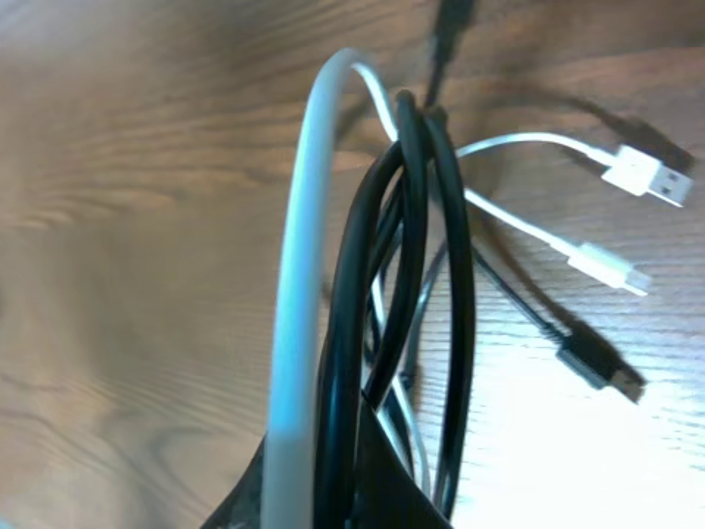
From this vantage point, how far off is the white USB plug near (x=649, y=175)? Roughly 18.7 cm.
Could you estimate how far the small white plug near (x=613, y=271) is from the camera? Somewhere near 19.9 cm.
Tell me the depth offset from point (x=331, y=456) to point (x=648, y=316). I'd say 12.6 cm.
